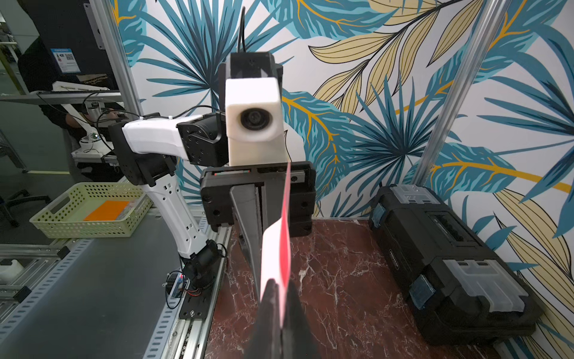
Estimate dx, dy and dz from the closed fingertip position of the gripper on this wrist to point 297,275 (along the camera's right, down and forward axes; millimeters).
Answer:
(46, 240, 539)

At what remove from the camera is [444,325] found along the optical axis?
1.424 ft

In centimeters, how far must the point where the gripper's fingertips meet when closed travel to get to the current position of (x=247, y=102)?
9.2

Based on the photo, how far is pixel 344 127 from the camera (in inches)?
27.20

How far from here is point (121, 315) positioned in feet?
1.72

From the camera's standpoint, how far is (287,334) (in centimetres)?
6.1

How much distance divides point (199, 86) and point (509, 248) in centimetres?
93.5

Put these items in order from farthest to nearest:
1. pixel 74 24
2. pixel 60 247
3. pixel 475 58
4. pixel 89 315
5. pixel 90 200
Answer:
1. pixel 90 200
2. pixel 60 247
3. pixel 74 24
4. pixel 475 58
5. pixel 89 315

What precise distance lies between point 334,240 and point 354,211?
0.21 meters

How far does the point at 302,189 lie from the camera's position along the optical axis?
0.19 meters

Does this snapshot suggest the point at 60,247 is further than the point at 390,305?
Yes

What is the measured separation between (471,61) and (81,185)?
1.43 m

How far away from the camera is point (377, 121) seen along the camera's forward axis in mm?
681

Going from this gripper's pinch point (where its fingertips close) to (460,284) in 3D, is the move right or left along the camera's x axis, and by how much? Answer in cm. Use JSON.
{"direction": "right", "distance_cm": 38.3}

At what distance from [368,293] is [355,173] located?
1.274 ft

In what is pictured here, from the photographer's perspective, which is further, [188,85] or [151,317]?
[188,85]

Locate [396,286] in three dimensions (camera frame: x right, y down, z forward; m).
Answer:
(0.351, 0.314, 0.616)

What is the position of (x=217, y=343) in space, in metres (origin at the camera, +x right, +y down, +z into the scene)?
(-0.157, 0.378, 0.489)

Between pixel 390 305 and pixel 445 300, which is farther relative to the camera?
pixel 390 305

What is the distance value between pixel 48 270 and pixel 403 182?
4.088 feet

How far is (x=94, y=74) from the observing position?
692mm

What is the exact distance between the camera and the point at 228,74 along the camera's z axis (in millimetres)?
118

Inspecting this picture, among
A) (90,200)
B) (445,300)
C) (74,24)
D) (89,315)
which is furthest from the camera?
(90,200)

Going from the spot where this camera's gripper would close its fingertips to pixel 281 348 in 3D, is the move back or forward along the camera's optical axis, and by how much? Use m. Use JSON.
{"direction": "back", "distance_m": 0.036}

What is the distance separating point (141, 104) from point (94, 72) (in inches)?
8.89

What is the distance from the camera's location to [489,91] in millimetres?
548

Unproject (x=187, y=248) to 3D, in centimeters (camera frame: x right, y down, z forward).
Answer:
(-23.0, 16.3, 48.8)
